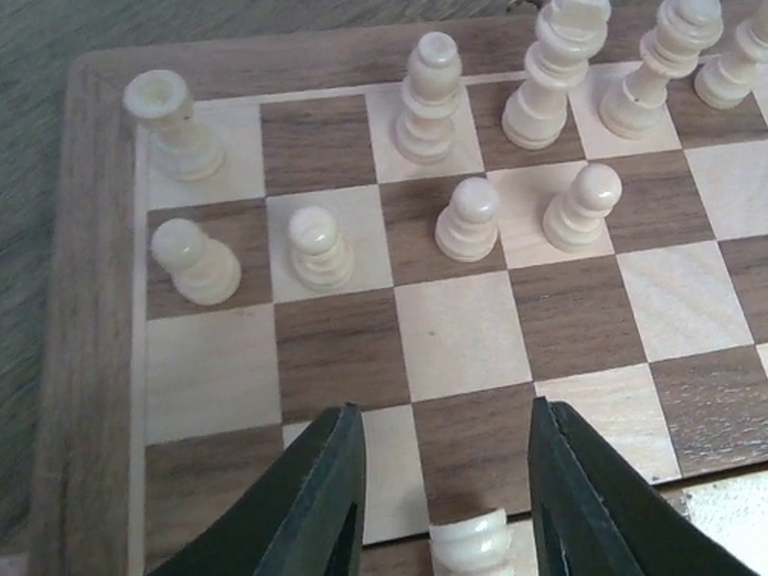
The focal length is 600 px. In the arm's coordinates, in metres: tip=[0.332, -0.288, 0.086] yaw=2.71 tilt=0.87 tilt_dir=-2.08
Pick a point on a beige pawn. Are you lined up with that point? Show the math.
Beige pawn: at (203, 268)
Spot straight below the gripper: (429, 457)
Offset right in the image ≈ -0.052 m
Offset up in the image ≈ 0.040 m
Image right, in the arm's axes = (cos(yaw), sin(yaw)) = (cos(2.71), sin(2.71)) = (-0.908, 0.418)
Image up, in the arm's axes = (-sin(yaw), cos(yaw)) = (-0.418, -0.908)
Move = offset right × image right + offset up × image up = -0.052 × (-0.908, 0.418) + 0.040 × (-0.418, -0.908) = (0.030, -0.058) m
New position = tip + move = (0.332, -0.288) + (0.030, -0.058) = (0.362, -0.346) m
Distance to move = √(0.030² + (-0.058)²) = 0.065 m
Lined up (within 0.02 m)? 0.065 ≥ 0.02, so no
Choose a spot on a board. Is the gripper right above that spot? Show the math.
Board: at (738, 329)
Spot straight below the gripper: (429, 457)
Offset right in the image ≈ 0.082 m
Offset up in the image ≈ 0.031 m
Image right, in the arm's axes = (cos(yaw), sin(yaw)) = (cos(2.71), sin(2.71)) = (-0.908, 0.418)
Image up, in the arm's axes = (-sin(yaw), cos(yaw)) = (-0.418, -0.908)
Move = offset right × image right + offset up × image up = 0.082 × (-0.908, 0.418) + 0.031 × (-0.418, -0.908) = (-0.087, 0.006) m
New position = tip + move = (0.332, -0.288) + (-0.087, 0.006) = (0.245, -0.282) m
Distance to move = √((-0.087)² + 0.006²) = 0.087 m
Lined up (within 0.02 m)? 0.087 ≥ 0.02, so no
